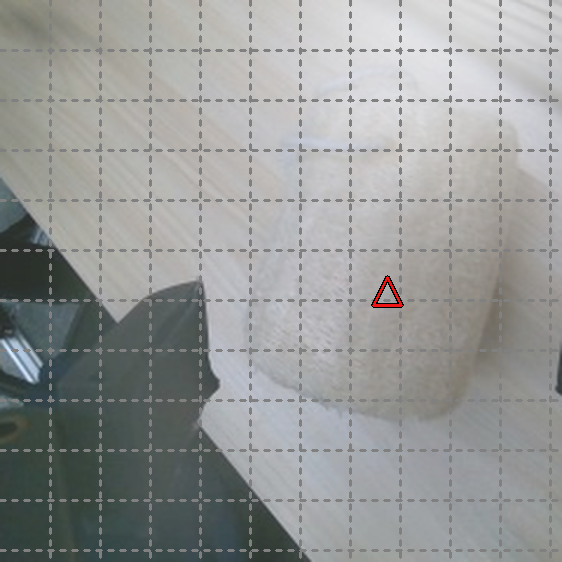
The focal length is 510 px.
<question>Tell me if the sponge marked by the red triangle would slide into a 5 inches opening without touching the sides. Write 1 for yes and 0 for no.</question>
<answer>1</answer>
